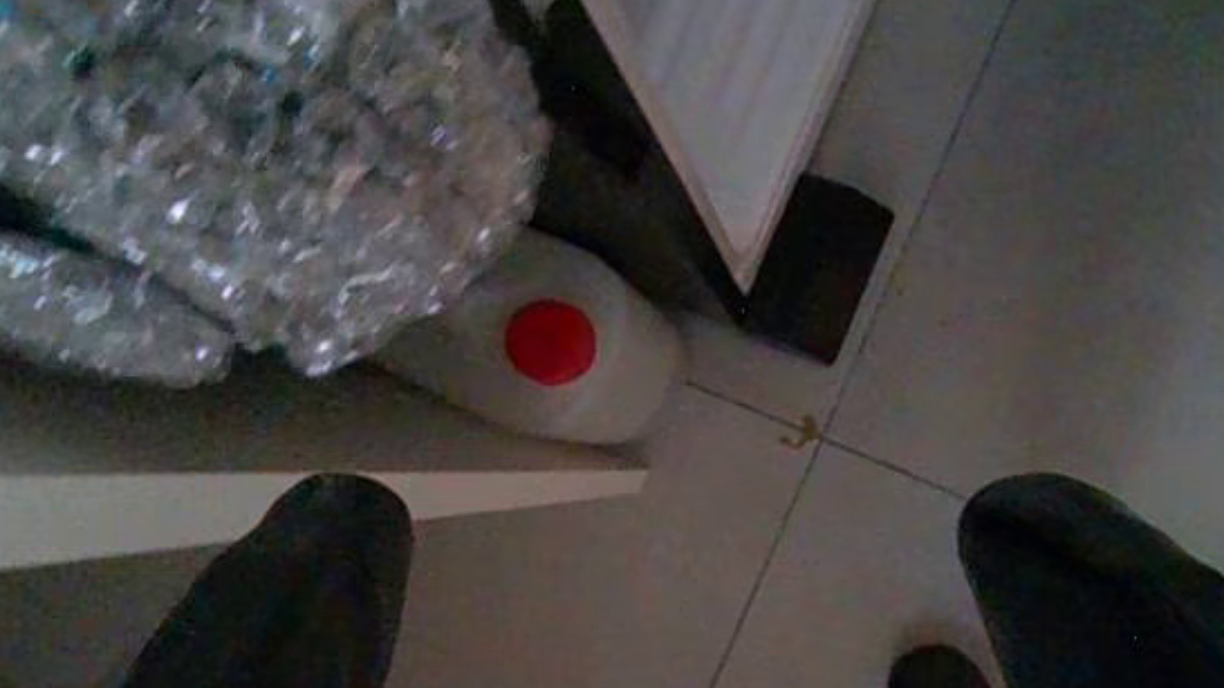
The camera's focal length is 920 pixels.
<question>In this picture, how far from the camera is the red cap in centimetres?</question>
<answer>48.9 centimetres.</answer>
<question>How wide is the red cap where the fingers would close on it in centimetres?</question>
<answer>5.1 centimetres.</answer>
